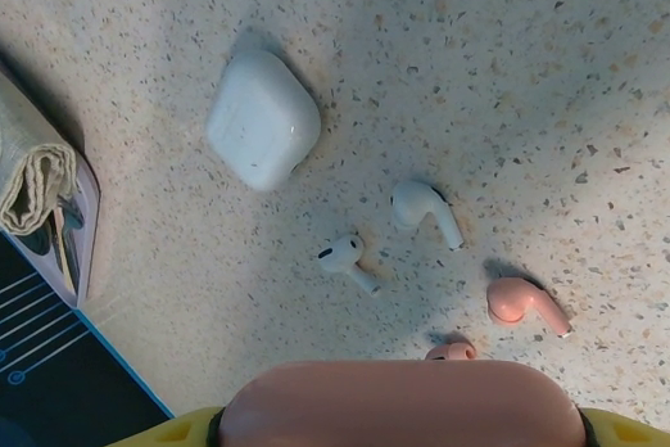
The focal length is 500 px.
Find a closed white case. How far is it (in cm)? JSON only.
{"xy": [263, 117], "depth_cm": 19.1}
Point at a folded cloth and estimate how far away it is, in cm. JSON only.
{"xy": [30, 184], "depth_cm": 31.9}
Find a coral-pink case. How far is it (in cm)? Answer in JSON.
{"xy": [403, 434], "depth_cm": 6.9}
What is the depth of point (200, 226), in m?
0.32
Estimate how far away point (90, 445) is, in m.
0.64
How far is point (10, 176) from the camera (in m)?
0.31
